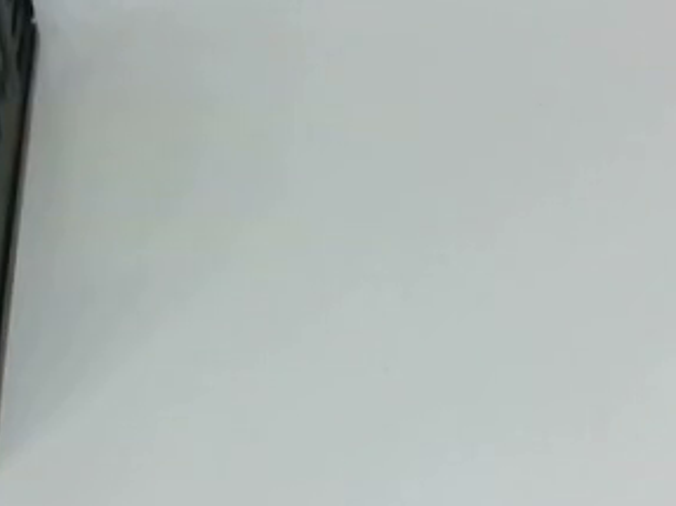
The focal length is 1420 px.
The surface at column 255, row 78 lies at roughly 0.540 metres from the camera.
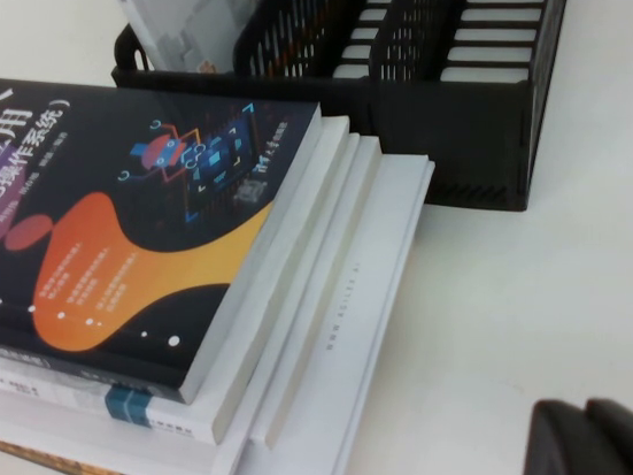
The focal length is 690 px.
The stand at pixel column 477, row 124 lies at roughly 0.375 metres from the camera.
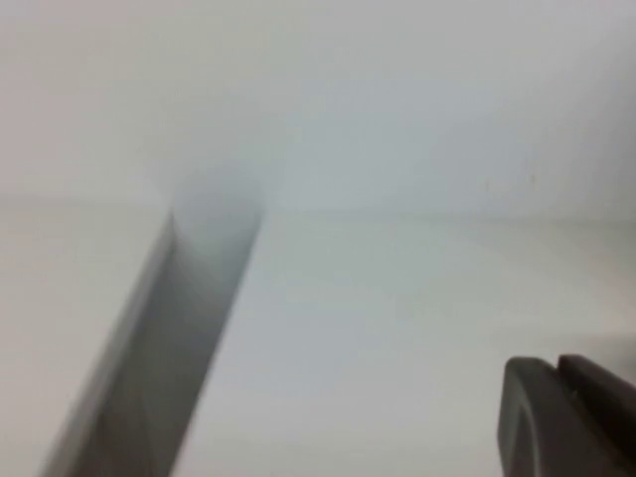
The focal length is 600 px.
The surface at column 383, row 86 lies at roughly 0.548 metres from the camera.
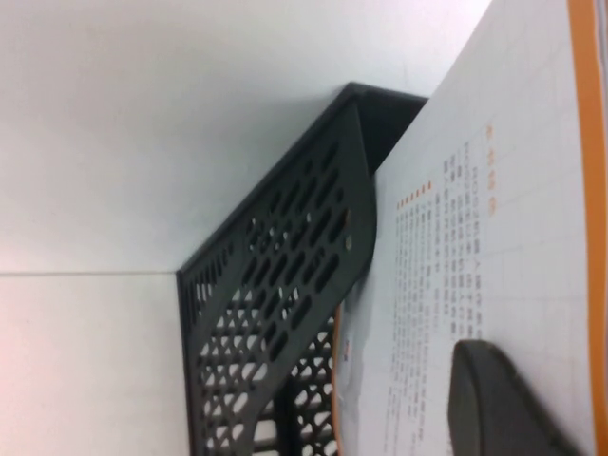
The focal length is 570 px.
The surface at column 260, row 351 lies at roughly 0.357 metres from the camera.
